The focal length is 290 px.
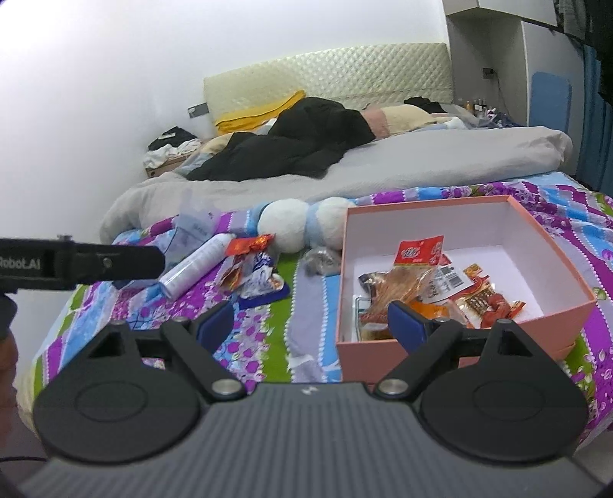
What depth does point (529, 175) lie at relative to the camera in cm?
74.5

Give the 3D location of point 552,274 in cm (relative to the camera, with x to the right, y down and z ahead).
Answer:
(37.5, 5.8, 32.2)

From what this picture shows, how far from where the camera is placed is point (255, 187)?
85.7cm

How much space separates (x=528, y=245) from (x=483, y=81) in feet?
6.56

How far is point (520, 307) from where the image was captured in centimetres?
36.2

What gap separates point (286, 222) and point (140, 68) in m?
2.02

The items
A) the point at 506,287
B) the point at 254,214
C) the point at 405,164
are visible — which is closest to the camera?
the point at 506,287

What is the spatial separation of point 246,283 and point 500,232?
0.53 m

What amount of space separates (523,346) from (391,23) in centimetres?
223.8

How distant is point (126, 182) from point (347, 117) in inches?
55.94

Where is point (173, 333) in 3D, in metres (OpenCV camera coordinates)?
(-0.043, 0.030, 0.078)

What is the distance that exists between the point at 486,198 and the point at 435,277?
0.18 m

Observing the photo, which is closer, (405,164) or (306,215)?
(306,215)

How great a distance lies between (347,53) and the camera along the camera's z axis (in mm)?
1663

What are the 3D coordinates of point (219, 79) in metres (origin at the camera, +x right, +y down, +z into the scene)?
(-0.667, -1.152, 1.772)

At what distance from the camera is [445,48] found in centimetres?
158.3

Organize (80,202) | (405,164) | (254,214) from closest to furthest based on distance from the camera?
(254,214) → (405,164) → (80,202)

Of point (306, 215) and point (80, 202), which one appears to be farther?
point (80, 202)

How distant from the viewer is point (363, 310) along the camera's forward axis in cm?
44.7

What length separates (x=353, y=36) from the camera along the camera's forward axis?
5.403 ft

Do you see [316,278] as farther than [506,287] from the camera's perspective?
Yes

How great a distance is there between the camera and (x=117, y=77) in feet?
4.37

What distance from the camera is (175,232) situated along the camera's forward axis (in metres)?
0.57
